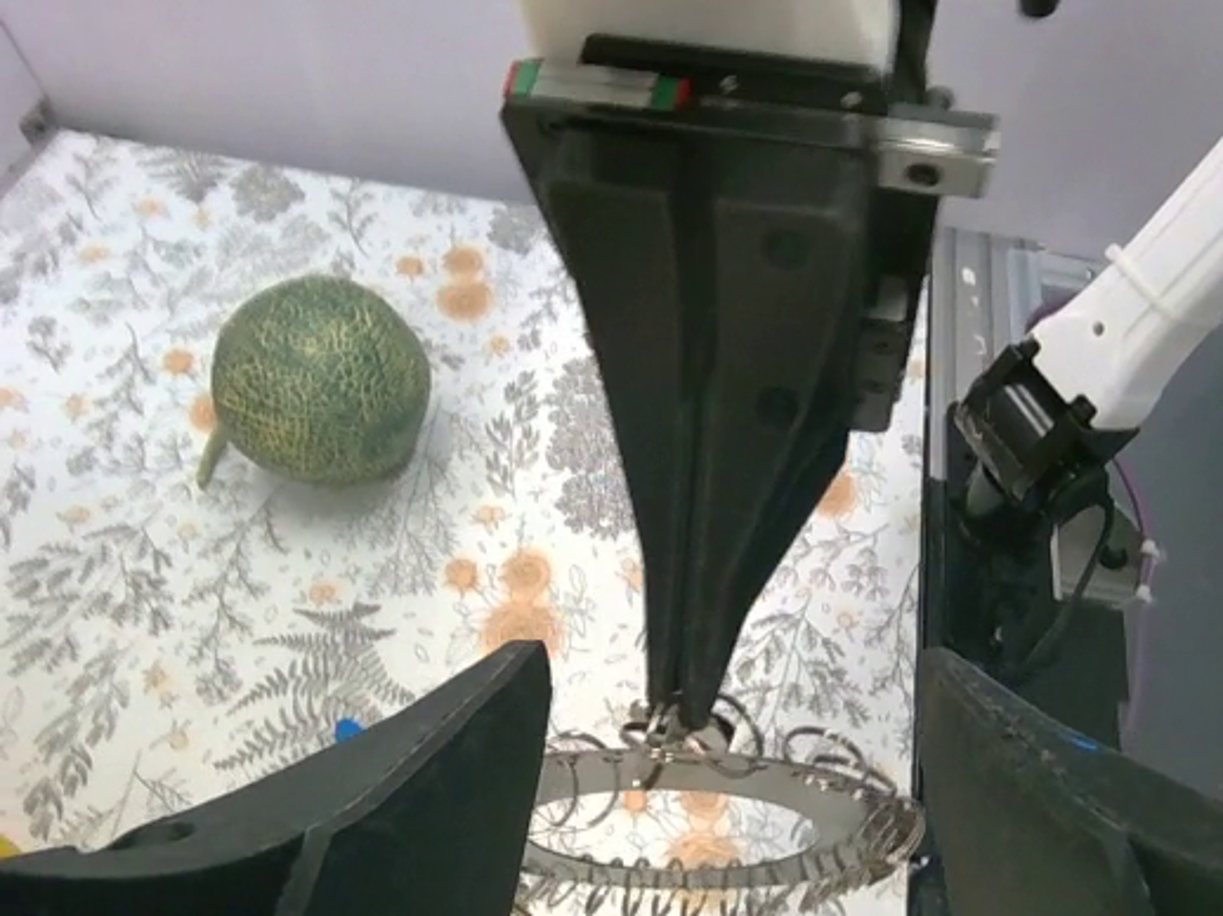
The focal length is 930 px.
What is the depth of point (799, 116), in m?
0.141
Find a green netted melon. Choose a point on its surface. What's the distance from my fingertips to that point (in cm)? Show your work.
Where the fingertips would meet: pixel (728, 666), depth ≈ 14.9 cm
Green netted melon: pixel (322, 369), depth ≈ 49.4 cm
Forward = object depth - fingertip depth = 49.4 - 14.9 = 34.5 cm
Right of the fingertips ≈ -22.1 cm
Down from the fingertips ≈ -11.7 cm
Straight-line distance = sqrt(forward^2 + right^2 + down^2) = sqrt(34.5^2 + (-22.1)^2 + (-11.7)^2) = 42.6 cm
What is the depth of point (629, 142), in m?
0.144
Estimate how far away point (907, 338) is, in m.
0.193
